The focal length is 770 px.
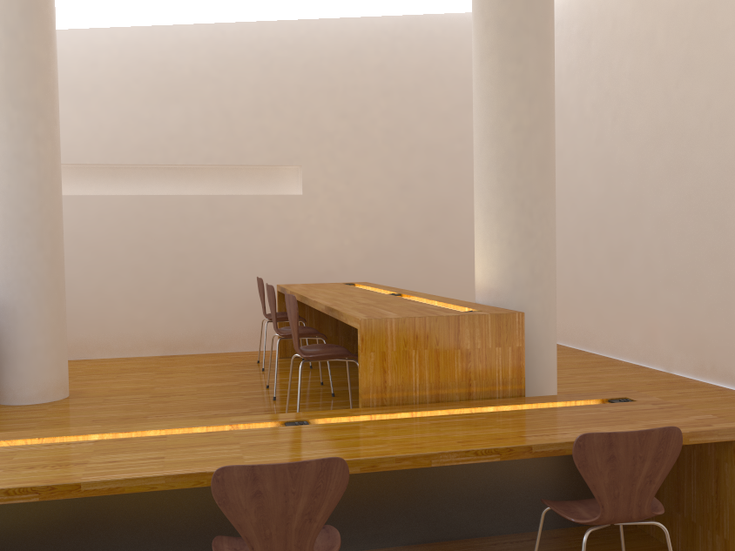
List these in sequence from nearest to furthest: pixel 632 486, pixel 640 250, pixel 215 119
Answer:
pixel 632 486
pixel 640 250
pixel 215 119

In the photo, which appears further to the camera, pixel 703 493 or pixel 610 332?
pixel 610 332

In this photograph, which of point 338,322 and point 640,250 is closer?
point 640,250

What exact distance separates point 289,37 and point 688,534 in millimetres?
5244

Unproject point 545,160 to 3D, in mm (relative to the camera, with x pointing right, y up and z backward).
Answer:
(910, 587, -3944)

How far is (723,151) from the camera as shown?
4770 millimetres

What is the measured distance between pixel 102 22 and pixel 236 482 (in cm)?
554

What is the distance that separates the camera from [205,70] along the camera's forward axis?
6667 millimetres

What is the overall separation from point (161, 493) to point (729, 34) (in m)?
4.14

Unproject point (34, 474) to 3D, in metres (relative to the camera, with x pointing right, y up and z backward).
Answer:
(-1.03, -0.62, -2.40)

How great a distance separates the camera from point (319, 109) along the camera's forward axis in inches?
272

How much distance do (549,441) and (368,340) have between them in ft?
3.08

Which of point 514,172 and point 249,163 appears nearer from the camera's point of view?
point 514,172

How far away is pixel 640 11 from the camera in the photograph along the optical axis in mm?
5594

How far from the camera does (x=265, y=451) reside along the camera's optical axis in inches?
103

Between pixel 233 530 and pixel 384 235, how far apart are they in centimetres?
423

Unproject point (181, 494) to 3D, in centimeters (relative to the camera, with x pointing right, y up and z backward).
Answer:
(-75, -88, -310)

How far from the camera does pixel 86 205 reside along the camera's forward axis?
21.3ft

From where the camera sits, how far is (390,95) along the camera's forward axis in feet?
23.1

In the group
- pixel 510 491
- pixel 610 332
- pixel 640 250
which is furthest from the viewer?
pixel 610 332

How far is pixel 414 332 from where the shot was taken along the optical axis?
11.0ft

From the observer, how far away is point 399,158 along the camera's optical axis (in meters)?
7.08

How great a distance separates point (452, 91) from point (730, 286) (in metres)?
3.34
